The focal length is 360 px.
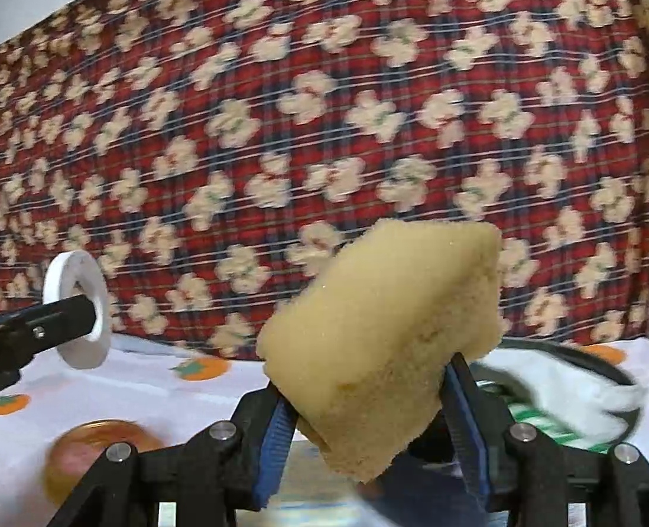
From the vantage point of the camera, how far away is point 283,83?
46.1cm

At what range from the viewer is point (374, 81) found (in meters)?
0.454

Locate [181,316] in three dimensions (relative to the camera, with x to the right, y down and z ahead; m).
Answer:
(-0.231, 0.084, 0.548)

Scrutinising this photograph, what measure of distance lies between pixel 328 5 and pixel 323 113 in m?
0.178

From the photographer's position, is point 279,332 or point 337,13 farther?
point 337,13

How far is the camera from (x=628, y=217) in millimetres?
419

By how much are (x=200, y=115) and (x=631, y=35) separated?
730mm

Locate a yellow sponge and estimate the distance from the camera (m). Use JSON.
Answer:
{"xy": [384, 351], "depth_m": 0.087}

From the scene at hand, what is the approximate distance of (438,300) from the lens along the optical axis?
0.298 ft

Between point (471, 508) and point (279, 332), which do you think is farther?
point (471, 508)

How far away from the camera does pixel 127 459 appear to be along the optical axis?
0.067 metres

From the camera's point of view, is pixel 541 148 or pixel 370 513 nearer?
pixel 370 513

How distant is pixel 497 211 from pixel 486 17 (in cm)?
30.4

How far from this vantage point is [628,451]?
52 millimetres

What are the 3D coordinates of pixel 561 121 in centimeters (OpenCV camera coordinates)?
(34.0, -21.3, 41.9)

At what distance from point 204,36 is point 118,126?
0.675 feet

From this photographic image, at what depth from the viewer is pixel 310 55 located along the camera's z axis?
1.472 feet

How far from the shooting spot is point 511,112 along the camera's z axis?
0.423 metres

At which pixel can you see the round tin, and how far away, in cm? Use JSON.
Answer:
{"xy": [555, 381], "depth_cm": 24.8}
